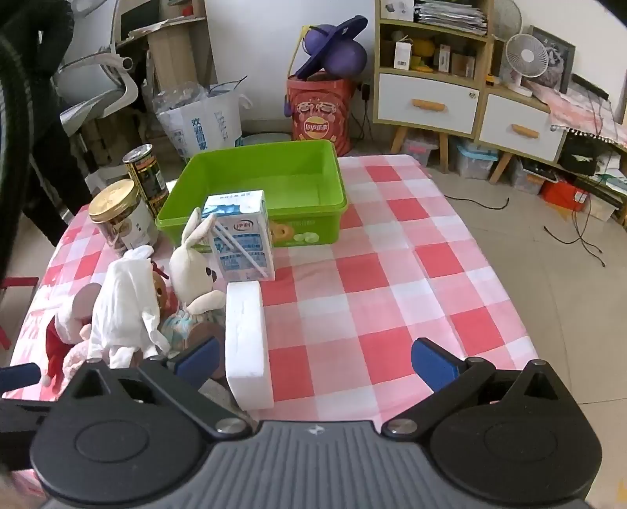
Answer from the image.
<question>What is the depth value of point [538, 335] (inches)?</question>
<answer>Around 23.3 in</answer>
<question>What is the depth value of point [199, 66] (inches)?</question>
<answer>Around 45.7 in</answer>
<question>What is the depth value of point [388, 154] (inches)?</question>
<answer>Around 44.0 in</answer>
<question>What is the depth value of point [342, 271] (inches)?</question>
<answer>Around 13.9 in</answer>
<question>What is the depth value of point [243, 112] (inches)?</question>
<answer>Around 50.8 in</answer>
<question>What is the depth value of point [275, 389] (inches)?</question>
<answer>Around 10.2 in</answer>
